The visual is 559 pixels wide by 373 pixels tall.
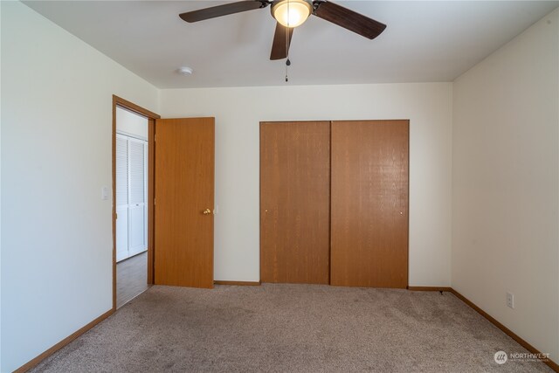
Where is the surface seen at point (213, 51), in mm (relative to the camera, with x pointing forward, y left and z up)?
(2285, 599, 1223)

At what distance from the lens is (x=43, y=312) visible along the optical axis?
1.80 m

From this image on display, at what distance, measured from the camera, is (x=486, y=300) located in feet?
7.77

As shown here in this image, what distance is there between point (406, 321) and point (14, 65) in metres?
3.56

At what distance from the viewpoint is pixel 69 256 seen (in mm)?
1994

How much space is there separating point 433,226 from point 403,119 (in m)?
1.31

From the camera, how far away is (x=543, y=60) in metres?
1.81

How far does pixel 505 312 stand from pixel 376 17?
2.62 metres

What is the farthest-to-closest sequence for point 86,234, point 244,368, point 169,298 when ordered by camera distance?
1. point 169,298
2. point 86,234
3. point 244,368

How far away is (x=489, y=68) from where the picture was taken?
234 centimetres

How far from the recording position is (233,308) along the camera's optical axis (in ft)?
8.26

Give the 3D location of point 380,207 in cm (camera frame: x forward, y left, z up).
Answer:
(298, -120, -25)

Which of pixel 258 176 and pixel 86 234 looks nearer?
pixel 86 234

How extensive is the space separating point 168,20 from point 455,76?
9.58 ft

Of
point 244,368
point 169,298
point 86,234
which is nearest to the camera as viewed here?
point 244,368

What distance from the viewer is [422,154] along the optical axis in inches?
116

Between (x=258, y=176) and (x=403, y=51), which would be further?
(x=258, y=176)

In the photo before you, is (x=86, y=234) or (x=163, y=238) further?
(x=163, y=238)

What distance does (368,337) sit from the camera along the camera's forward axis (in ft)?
6.73

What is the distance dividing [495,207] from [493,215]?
0.08 metres

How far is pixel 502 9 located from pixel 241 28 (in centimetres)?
182

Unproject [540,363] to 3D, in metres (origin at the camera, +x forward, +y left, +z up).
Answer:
(1.78, -1.85, -1.26)

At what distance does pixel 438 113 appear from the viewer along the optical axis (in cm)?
294
